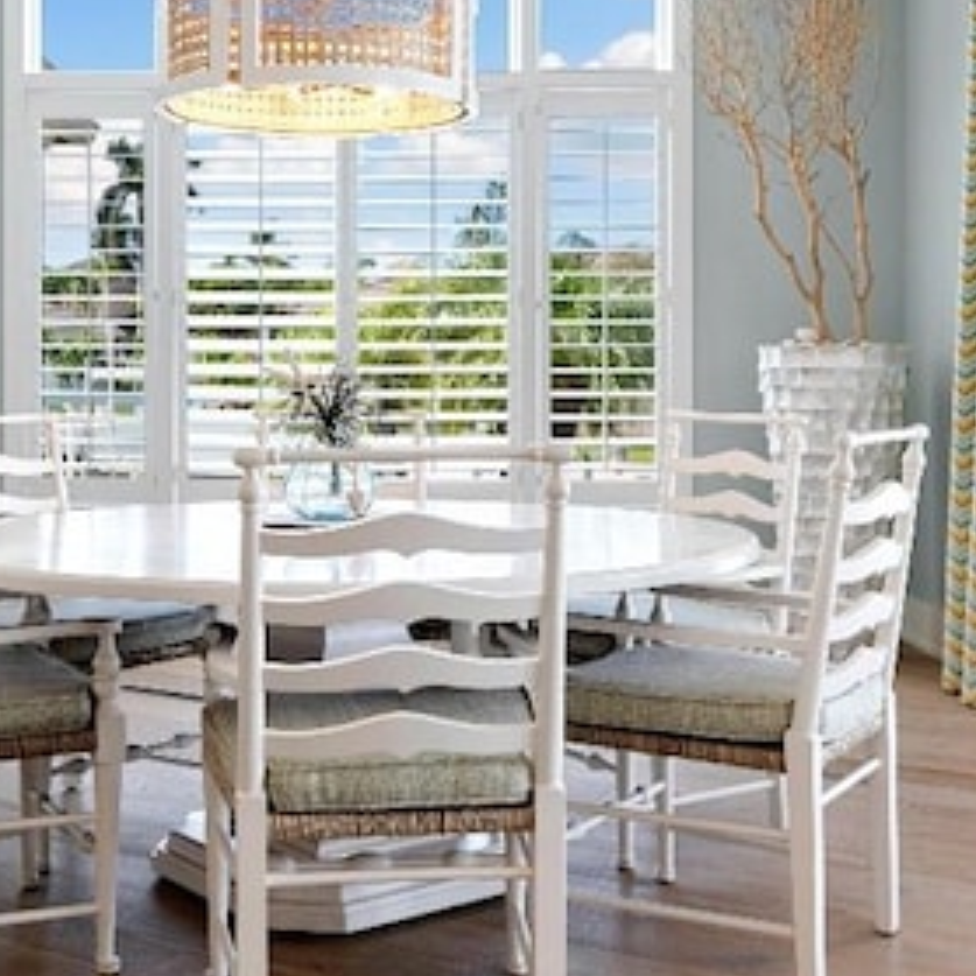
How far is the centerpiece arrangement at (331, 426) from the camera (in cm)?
315.2
